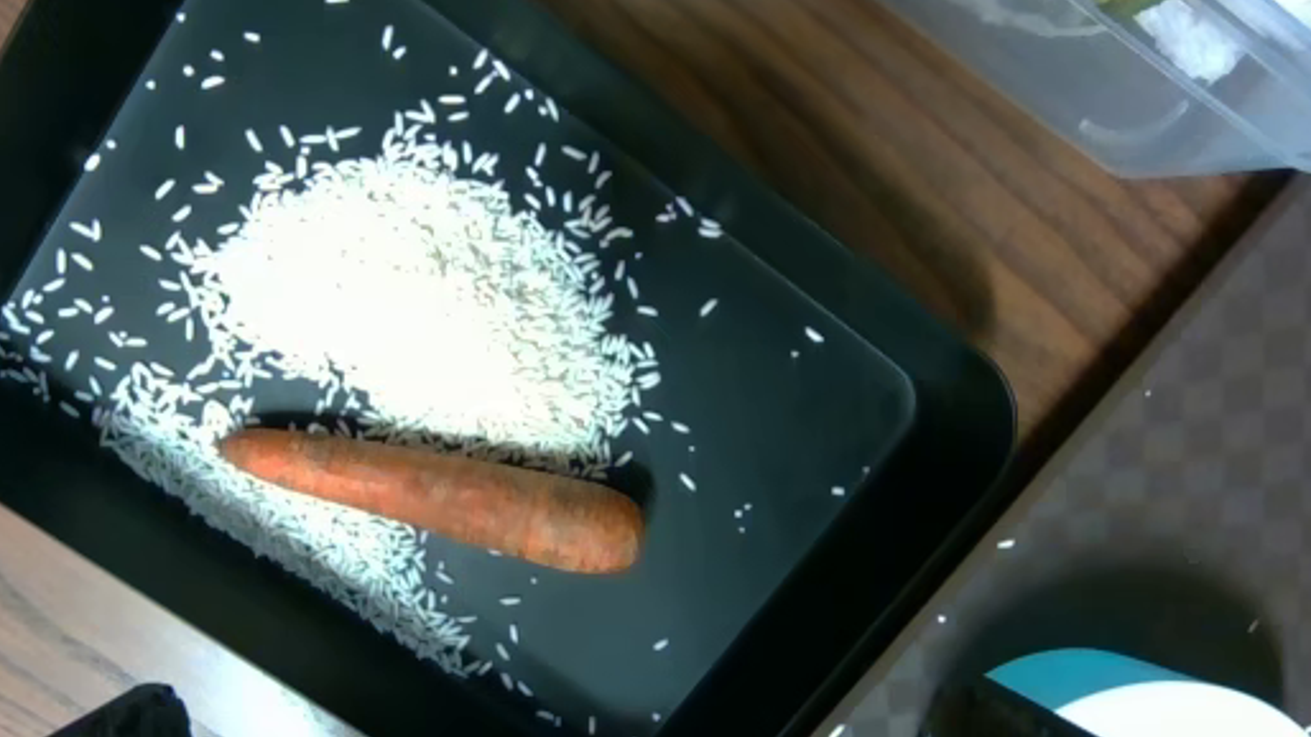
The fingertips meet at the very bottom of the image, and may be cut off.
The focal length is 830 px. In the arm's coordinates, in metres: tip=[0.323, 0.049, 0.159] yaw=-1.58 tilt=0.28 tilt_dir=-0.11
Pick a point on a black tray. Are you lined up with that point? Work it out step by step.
Black tray: pixel (779, 600)
Spot straight below the gripper: (537, 446)
Offset right in the image ≈ 0.078 m
Offset up in the image ≈ -0.050 m
Image right, in the arm's axes = (cos(yaw), sin(yaw)) = (cos(-1.58), sin(-1.58)) = (-0.009, -1.000)
Image up, in the arm's axes = (-sin(yaw), cos(yaw)) = (1.000, -0.009)
Move = offset right × image right + offset up × image up = 0.078 × (-0.009, -1.000) + (-0.050) × (1.000, -0.009) = (-0.051, -0.078) m
Goal = tip + move = (0.323, 0.049) + (-0.051, -0.078) = (0.272, -0.029) m
Length of the move = √((-0.051)² + (-0.078)²) = 0.093 m
Lined up (within 0.02 m)? 0.093 ≥ 0.02, so no
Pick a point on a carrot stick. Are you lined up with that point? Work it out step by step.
Carrot stick: pixel (557, 521)
Spot straight below the gripper: (537, 446)
Offset right in the image ≈ 0.006 m
Offset up in the image ≈ -0.019 m
Image right, in the arm's axes = (cos(yaw), sin(yaw)) = (cos(-1.58), sin(-1.58)) = (-0.009, -1.000)
Image up, in the arm's axes = (-sin(yaw), cos(yaw)) = (1.000, -0.009)
Move = offset right × image right + offset up × image up = 0.006 × (-0.009, -1.000) + (-0.019) × (1.000, -0.009) = (-0.019, -0.006) m
Goal = tip + move = (0.323, 0.049) + (-0.019, -0.006) = (0.304, 0.043) m
Length of the move = √((-0.019)² + (-0.006)²) = 0.01992 m
Lined up (within 0.02 m)? 0.01992 < 0.02, so yes
